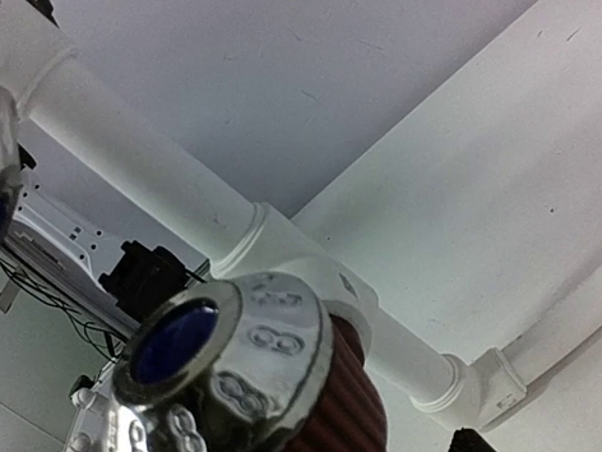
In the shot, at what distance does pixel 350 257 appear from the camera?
46.1 centimetres

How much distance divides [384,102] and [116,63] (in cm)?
39.1

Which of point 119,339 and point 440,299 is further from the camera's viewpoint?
point 119,339

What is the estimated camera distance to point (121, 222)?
0.690 meters

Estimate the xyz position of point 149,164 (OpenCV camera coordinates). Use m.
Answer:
(-0.050, -0.021, 0.140)

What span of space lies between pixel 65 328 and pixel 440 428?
141.2 cm

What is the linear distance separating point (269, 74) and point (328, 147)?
0.136 meters

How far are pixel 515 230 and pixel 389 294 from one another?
121 mm

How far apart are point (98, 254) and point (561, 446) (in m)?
0.474

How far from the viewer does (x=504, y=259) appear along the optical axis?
0.957 feet

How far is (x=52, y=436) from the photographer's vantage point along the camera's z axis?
153.5 cm

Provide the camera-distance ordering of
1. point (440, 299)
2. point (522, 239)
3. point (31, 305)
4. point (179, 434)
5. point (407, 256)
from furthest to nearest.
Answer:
point (31, 305), point (407, 256), point (440, 299), point (522, 239), point (179, 434)

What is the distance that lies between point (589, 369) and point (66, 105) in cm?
26.2

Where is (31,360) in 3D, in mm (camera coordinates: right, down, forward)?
(-1001, 491, 1367)

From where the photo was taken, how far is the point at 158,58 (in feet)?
1.867

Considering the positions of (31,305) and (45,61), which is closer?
(45,61)

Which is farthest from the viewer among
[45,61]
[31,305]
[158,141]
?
[31,305]

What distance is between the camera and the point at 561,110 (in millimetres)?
341

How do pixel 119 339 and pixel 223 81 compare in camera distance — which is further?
pixel 119 339

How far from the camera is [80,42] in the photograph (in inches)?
21.67

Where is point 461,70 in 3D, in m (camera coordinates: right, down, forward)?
(0.219, -0.214, 0.554)

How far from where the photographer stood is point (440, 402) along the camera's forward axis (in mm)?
201

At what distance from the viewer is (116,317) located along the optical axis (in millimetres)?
761
